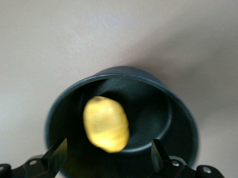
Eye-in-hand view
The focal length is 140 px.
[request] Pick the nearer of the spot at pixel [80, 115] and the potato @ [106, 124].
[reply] The potato @ [106, 124].
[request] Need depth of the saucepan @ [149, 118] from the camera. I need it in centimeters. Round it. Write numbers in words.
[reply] Twenty-three centimetres.
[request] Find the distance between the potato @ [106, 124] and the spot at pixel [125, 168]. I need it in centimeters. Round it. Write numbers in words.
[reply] Nine centimetres.
